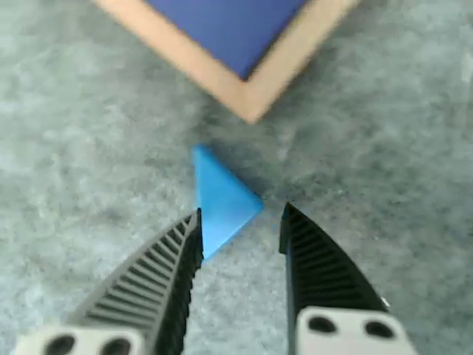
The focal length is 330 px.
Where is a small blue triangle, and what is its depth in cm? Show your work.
Position in the image: (222, 203)
Opposite edges: (197, 203), (257, 195)
Span in the image = sqrt((257 - 197)^2 + (203 - 195)^2) = 61 px
True span ≈ 2.3 cm
Distance from the camera = focal length * true span / span in the image = 330 * 2.3 / 61 = 12.4 cm
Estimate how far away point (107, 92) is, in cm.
13.0
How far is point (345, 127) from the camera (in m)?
0.123
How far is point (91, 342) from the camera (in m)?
0.069
